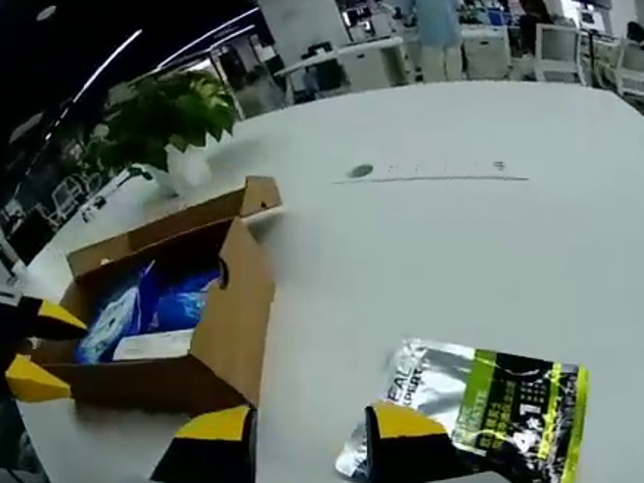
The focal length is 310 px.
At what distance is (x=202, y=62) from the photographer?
4.873 m

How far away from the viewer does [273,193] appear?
383 mm

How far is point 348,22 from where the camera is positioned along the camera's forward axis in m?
4.258

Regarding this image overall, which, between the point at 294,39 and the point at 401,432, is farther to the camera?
the point at 294,39

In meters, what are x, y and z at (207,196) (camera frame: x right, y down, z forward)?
(-0.242, -0.100, 0.626)

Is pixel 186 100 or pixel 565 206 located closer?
pixel 565 206

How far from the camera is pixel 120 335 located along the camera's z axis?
26.3 centimetres

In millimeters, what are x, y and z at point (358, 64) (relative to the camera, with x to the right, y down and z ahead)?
(371, -1753, 2685)

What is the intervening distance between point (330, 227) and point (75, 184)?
5.687 meters

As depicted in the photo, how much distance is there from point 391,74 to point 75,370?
324.9cm

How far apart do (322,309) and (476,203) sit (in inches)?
8.72

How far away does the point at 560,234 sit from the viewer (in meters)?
0.259

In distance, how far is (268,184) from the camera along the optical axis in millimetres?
368

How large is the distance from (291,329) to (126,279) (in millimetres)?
232

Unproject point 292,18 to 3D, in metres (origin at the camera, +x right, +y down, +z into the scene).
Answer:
(-0.439, -3.774, 4.214)

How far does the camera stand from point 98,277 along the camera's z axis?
340 millimetres

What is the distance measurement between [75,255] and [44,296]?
51.2 cm

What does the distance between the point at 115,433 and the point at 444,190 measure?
0.484 m

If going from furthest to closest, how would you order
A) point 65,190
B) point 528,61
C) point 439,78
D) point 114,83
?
1. point 114,83
2. point 65,190
3. point 439,78
4. point 528,61

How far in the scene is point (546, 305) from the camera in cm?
20.9

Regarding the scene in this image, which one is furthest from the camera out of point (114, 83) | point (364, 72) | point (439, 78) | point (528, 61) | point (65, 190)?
point (114, 83)

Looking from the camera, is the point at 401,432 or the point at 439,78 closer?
the point at 401,432

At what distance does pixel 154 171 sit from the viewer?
2.135ft
